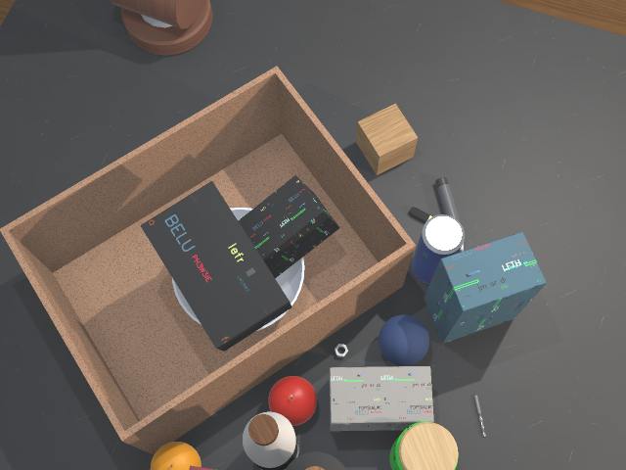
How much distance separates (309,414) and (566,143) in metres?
0.55

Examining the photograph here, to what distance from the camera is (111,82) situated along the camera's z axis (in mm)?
1214

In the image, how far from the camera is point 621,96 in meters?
1.20

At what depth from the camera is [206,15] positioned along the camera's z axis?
121.6 cm

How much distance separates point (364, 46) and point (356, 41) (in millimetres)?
15

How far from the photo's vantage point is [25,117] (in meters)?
1.20

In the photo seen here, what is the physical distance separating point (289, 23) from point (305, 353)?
527 mm

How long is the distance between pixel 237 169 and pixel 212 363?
11.28 inches

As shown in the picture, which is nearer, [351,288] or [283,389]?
[351,288]

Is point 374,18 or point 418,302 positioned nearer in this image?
point 418,302

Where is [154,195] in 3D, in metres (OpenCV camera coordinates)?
(-0.221, -0.055, 1.096)

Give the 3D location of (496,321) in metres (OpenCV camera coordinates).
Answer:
(0.243, 0.115, 1.048)

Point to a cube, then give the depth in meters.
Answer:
(385,139), 1.106 meters

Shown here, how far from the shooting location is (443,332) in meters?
1.04

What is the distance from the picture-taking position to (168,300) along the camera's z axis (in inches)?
42.88

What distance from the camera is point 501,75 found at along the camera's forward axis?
1211 mm

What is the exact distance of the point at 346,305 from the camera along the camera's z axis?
38.46 inches

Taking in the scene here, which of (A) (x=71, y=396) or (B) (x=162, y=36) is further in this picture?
(B) (x=162, y=36)
